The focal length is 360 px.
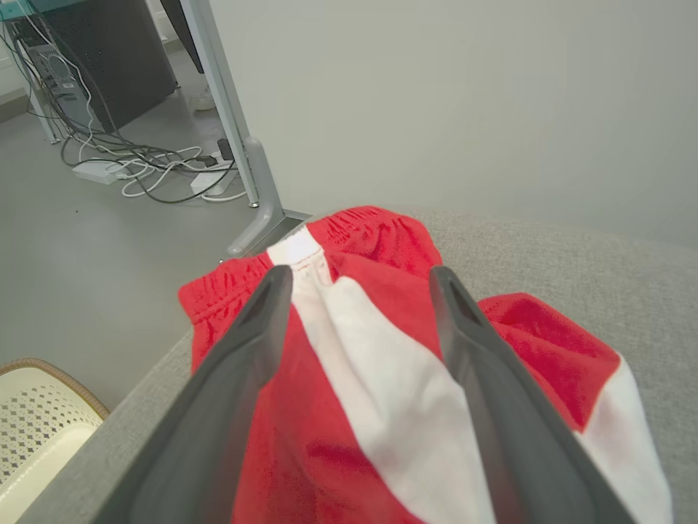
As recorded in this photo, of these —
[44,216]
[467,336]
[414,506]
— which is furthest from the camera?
[44,216]

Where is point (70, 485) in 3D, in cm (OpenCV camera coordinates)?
(-12.9, 10.3, 16.6)

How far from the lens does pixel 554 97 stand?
0.402 m

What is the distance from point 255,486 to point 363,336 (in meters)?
0.051

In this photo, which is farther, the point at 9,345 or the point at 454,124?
the point at 9,345

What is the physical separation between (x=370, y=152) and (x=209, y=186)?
2.154 ft

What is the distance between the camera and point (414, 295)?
12.8 cm

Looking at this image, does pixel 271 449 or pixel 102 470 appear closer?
pixel 271 449

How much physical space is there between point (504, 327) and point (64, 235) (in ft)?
4.209

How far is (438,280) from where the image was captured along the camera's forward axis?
97mm

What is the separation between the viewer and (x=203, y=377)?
0.232 ft

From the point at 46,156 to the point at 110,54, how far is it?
52.7 cm

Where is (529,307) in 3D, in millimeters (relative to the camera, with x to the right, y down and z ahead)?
(84, 21, 159)

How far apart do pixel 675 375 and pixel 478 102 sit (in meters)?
0.405

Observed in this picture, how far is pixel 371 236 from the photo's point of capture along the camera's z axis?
0.479 feet

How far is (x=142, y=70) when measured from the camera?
153.6 centimetres

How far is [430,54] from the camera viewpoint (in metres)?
0.441

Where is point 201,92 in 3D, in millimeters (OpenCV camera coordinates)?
(-705, -808, 1699)

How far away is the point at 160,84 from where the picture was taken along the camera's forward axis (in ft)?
5.378

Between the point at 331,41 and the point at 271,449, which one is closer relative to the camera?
the point at 271,449

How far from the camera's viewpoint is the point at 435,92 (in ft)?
1.545

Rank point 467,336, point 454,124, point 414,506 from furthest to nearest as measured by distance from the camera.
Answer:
point 454,124, point 414,506, point 467,336

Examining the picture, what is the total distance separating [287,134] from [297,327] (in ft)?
1.972
